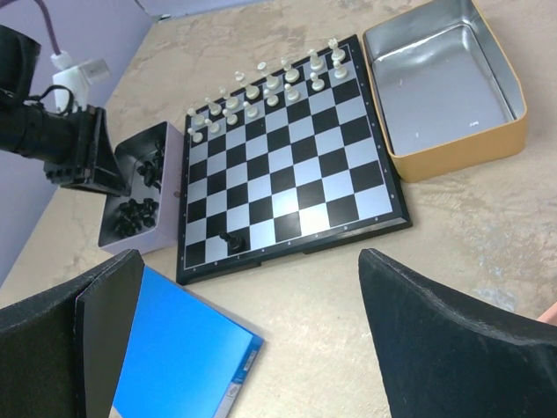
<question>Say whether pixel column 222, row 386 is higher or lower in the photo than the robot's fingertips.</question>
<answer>Pixel column 222, row 386 is lower in the photo.</answer>
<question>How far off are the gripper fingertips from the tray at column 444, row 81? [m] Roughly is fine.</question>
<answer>The gap from the gripper tips to the tray at column 444, row 81 is around 0.38 m.</answer>
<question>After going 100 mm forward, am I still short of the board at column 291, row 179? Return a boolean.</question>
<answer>true</answer>
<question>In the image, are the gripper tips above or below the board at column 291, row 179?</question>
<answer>In the image, the gripper tips are below the board at column 291, row 179.</answer>
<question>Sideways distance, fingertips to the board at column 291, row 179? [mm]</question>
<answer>The side offset from the fingertips to the board at column 291, row 179 works out to 46 mm right.</answer>
